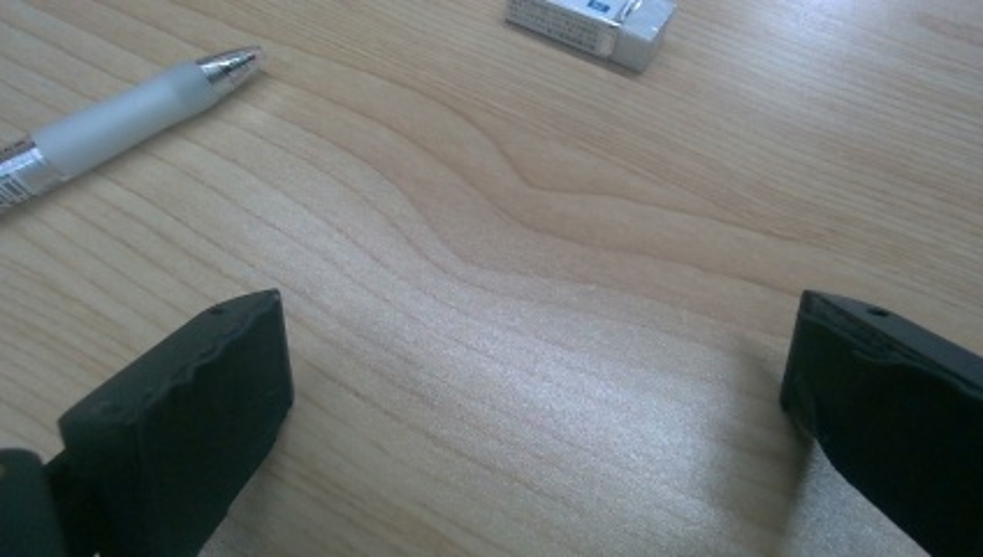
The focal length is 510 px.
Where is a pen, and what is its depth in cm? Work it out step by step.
Location: (86, 138)
Edges: (114, 98), (137, 143)
Apparent size = √((137 - 114)² + (143 - 98)²) = 51 px
Actual size ≈ 1.2 cm
Depth = focal length · actual size / apparent size = 510 · 1.2 / 51 = 12.0 cm
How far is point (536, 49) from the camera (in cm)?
14.0
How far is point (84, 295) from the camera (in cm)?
10.7
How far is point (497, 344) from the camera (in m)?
0.10
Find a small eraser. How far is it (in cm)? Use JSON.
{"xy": [608, 29], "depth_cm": 13.0}
